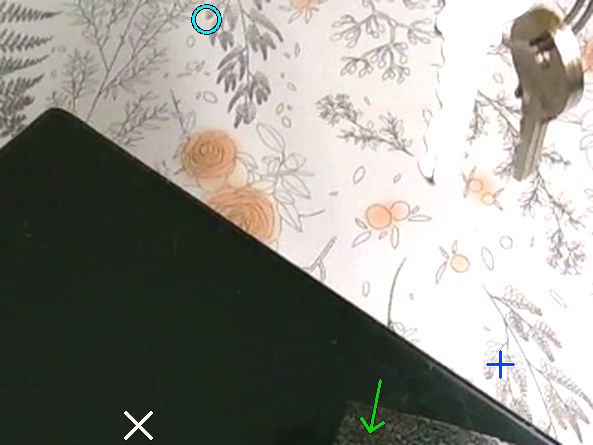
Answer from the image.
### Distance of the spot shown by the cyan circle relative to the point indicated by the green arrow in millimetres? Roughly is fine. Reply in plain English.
I get 339 millimetres.

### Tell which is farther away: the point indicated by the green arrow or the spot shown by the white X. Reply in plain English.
The spot shown by the white X, I'd say.

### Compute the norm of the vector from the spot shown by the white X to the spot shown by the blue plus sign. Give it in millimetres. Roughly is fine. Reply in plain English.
I get 195 millimetres.

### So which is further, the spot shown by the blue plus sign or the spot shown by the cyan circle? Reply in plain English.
the spot shown by the cyan circle

